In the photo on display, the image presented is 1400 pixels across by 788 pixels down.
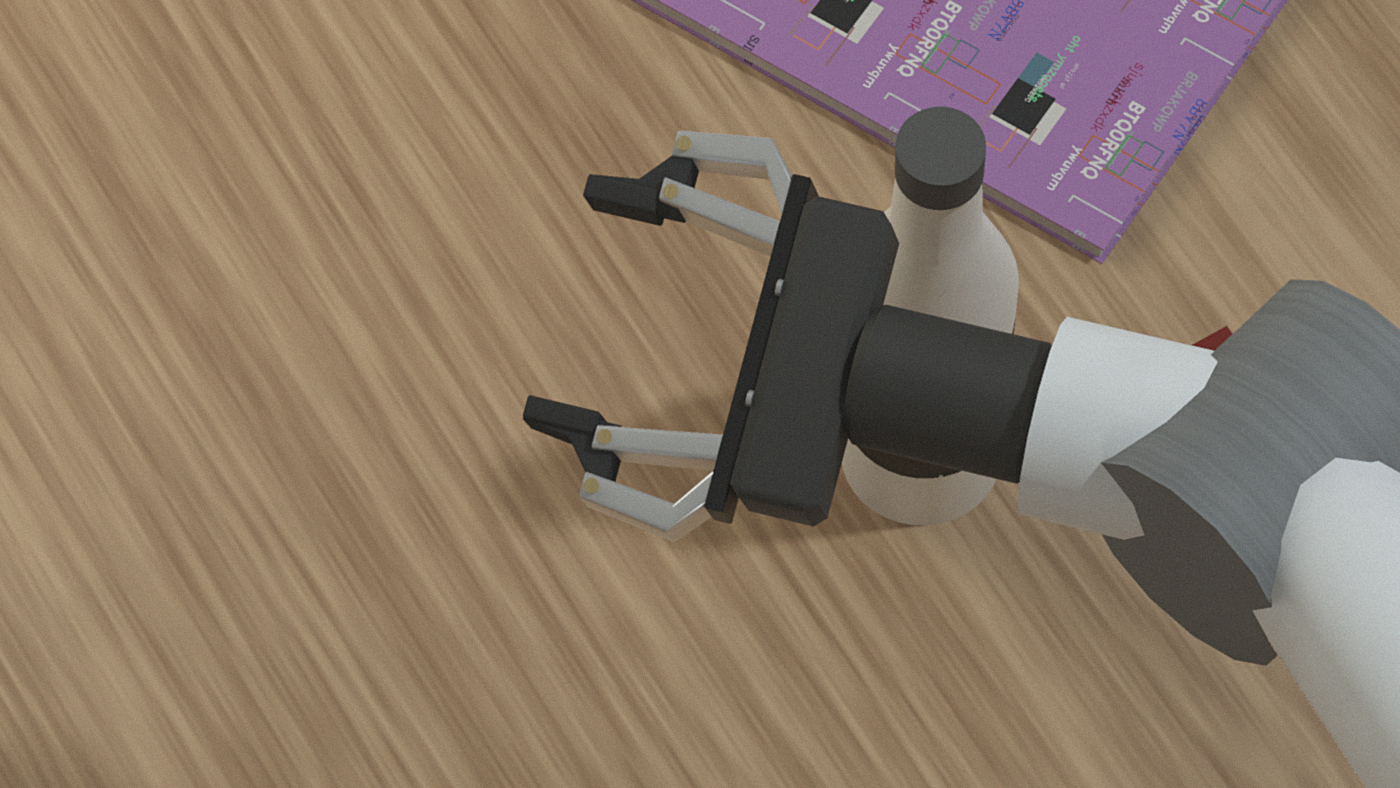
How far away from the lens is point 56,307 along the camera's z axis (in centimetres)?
180.8

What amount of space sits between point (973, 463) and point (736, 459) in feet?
0.226

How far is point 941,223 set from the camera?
1586mm

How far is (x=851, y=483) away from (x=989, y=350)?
0.397m

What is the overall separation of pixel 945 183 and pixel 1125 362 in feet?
0.706

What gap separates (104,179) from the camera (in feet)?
6.012

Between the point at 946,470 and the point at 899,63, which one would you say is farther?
the point at 899,63

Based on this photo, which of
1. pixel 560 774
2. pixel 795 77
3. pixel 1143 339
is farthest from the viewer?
pixel 795 77

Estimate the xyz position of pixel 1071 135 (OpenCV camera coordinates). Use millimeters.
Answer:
(143, -99, 1822)

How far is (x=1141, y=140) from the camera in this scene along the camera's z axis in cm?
182.1

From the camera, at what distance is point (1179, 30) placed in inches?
72.54

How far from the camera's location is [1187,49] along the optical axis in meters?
1.839

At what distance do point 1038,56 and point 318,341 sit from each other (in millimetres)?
300

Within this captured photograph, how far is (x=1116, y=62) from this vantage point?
6.025 feet

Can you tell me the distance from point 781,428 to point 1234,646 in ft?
0.477

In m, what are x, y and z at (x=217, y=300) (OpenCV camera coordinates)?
(-0.184, -0.036, 1.808)

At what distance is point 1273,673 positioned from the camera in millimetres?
1733

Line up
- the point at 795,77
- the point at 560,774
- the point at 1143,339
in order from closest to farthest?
1. the point at 1143,339
2. the point at 560,774
3. the point at 795,77

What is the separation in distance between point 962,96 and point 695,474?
0.187 m

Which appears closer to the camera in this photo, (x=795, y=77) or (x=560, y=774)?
(x=560, y=774)

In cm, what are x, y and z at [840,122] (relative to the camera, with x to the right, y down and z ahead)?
(5.4, -10.5, 184.0)

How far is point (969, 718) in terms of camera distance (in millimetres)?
1726
